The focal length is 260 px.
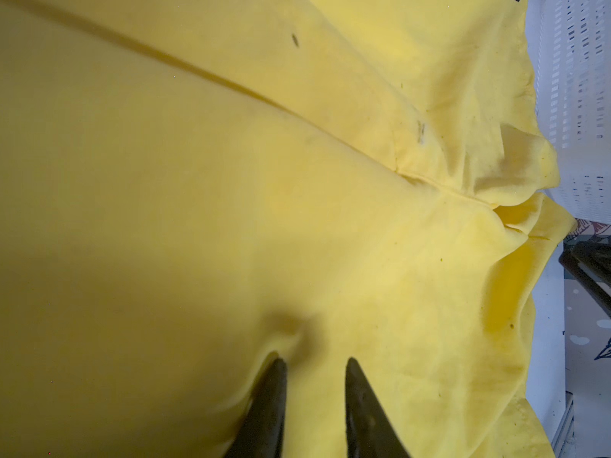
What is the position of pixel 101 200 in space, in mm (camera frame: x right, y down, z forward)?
(-50, -7, 65)

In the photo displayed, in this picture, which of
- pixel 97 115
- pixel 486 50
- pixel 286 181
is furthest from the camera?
pixel 486 50

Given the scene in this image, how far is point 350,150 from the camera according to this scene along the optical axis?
97 millimetres

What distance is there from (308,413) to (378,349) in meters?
0.042

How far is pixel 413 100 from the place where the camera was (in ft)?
0.426

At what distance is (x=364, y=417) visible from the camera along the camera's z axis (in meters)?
0.068

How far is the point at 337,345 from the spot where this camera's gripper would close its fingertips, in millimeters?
19

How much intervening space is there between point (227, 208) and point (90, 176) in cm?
3.3

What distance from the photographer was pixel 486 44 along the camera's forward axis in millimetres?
169

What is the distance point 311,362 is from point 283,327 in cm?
1.9

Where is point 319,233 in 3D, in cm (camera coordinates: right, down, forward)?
(0.6, 0.1, 9.6)

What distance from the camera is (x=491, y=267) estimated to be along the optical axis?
0.626 feet

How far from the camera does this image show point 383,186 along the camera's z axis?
105mm

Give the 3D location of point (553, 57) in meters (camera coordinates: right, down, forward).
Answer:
(0.339, -0.219, 0.335)

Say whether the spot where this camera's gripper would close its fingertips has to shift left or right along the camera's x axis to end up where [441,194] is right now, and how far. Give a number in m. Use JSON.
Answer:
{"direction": "right", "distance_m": 0.070}

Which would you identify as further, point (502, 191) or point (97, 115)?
point (502, 191)

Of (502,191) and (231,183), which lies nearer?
(231,183)

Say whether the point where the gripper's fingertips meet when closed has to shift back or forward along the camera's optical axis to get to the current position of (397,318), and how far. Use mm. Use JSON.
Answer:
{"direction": "forward", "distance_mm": 33}

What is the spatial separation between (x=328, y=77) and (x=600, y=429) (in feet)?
2.621

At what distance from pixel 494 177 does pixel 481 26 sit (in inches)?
3.66

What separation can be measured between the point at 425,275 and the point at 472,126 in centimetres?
10.1

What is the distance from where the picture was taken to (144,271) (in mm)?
72

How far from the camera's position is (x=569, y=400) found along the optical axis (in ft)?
1.633

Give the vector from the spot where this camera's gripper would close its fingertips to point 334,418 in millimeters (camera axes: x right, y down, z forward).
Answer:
(10, 24, 12)

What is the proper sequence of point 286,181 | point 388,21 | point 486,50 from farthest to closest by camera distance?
point 486,50, point 388,21, point 286,181

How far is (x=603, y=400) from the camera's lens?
48.2 cm

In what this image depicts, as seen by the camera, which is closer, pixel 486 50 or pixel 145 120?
pixel 145 120
